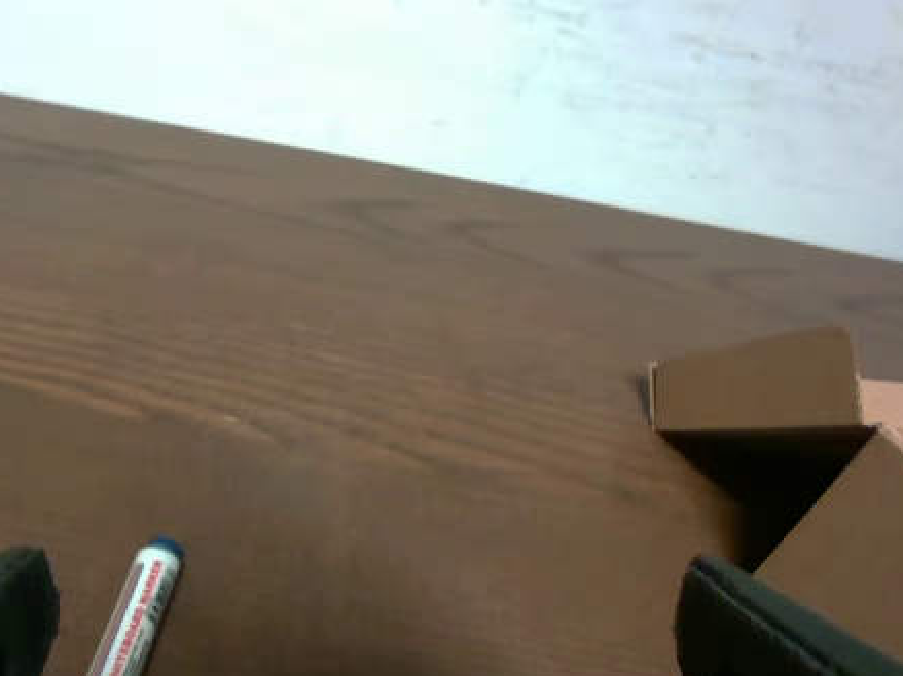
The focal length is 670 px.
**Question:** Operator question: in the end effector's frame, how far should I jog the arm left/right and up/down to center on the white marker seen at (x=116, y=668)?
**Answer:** 7.6 centimeters to the left, 10.8 centimeters down.

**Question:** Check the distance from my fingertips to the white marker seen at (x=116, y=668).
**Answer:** About 15.1 centimeters.

